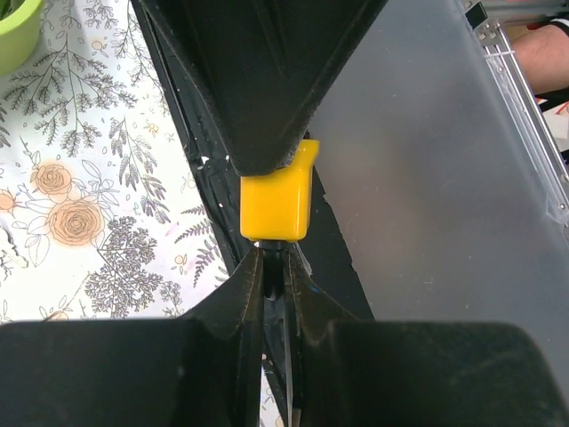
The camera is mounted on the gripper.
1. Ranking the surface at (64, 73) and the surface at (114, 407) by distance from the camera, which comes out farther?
The surface at (64, 73).
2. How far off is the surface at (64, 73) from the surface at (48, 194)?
0.114 meters.
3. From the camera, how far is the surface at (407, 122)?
0.460 meters.
